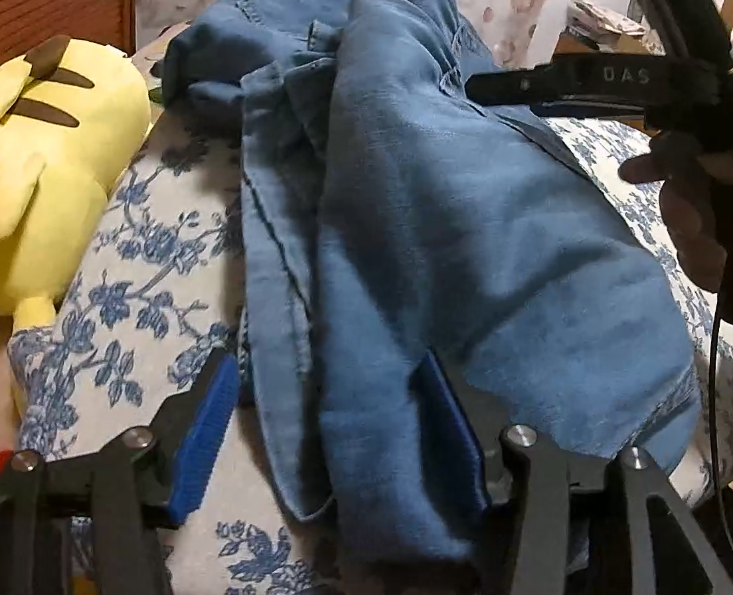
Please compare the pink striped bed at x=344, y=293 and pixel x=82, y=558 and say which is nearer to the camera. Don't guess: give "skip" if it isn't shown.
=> skip
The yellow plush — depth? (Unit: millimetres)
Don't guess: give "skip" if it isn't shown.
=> 247mm
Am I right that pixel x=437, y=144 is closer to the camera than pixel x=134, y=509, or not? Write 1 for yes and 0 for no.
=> 0
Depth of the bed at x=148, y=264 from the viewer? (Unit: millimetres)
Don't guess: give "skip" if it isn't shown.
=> 151mm
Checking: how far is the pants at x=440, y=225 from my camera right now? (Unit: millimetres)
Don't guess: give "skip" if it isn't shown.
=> 116mm
